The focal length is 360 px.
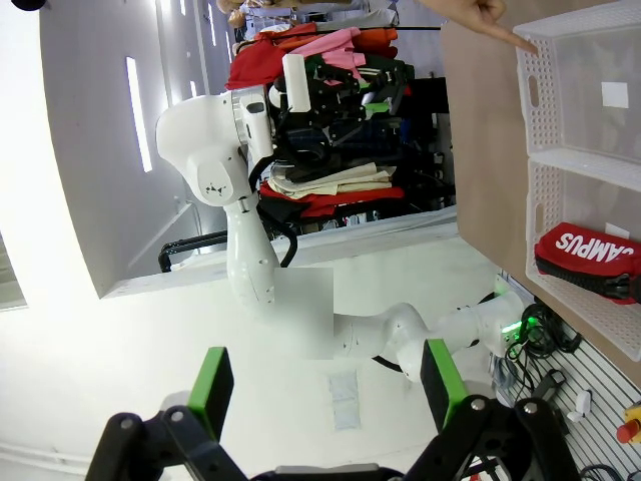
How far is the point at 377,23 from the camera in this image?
302.3 cm

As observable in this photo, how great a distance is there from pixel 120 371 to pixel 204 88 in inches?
181.02

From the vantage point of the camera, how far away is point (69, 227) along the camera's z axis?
5.626ft

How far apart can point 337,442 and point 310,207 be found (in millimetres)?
1707

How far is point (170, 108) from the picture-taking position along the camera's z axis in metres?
0.476

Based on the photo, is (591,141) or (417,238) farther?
(417,238)

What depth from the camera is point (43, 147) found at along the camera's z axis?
1539 millimetres

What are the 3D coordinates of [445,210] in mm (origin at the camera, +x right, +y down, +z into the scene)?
(883, -249, 2511)

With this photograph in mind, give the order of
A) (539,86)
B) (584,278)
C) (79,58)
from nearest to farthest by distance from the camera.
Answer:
1. (584,278)
2. (539,86)
3. (79,58)

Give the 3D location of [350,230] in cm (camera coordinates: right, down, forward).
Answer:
(18.1, -9.6, 237.4)

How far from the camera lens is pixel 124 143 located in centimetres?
251.4

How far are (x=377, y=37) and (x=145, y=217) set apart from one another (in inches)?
89.36

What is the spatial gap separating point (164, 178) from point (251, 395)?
2.313 metres

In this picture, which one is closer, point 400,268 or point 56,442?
point 400,268

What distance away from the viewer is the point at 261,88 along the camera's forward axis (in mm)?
477

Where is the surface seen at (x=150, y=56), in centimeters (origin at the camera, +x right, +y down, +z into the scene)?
(-179.7, -198.0, 316.1)

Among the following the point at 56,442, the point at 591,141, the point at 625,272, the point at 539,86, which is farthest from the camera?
the point at 56,442

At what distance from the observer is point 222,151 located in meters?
0.501

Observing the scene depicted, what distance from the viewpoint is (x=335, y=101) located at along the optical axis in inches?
19.97

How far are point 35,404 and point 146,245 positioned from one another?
5.673 feet

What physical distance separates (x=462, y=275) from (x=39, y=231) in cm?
257.5

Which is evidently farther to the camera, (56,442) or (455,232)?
(56,442)

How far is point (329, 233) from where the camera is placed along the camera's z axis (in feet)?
7.802
